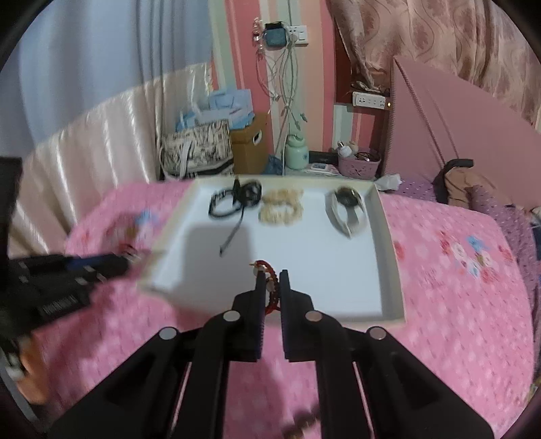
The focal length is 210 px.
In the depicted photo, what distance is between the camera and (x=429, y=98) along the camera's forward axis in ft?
1.738

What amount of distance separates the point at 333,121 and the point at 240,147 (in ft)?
1.449

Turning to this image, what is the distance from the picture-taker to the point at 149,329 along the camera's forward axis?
0.211 m

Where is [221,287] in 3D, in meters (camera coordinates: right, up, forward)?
(-0.062, -0.083, 0.251)

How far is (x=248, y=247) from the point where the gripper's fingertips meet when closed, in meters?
0.165

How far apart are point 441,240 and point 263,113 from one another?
33.61 inches

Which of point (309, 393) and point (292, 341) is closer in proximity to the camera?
point (292, 341)

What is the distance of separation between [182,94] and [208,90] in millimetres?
161

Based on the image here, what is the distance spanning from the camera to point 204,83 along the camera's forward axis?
30.80 inches

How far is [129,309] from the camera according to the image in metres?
0.228

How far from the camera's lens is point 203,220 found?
33.6 centimetres

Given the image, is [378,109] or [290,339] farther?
[378,109]

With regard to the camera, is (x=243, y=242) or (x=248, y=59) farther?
(x=248, y=59)

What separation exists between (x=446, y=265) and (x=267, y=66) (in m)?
0.914

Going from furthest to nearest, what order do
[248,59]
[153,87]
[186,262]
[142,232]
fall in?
[248,59], [153,87], [142,232], [186,262]

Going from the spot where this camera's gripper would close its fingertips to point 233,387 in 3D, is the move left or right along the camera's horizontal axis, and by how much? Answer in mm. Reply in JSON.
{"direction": "left", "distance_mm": 41}

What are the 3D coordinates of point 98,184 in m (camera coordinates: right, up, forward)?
(-0.473, 0.101, 0.419)

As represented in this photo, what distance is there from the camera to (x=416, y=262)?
0.781 ft

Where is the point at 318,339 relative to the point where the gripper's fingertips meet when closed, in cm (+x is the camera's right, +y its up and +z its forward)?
(1.6, -0.5, -6.5)

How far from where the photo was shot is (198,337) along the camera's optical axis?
0.201 ft

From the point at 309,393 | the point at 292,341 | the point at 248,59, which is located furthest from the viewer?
the point at 248,59

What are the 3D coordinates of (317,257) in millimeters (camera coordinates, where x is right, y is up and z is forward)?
(62, -48, 270)

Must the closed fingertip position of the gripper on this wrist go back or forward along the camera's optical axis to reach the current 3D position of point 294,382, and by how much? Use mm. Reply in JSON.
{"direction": "forward", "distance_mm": 37}

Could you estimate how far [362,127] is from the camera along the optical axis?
81.4 centimetres

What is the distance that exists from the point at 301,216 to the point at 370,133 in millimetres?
765

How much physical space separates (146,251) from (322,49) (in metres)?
0.893

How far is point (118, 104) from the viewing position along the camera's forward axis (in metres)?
0.358
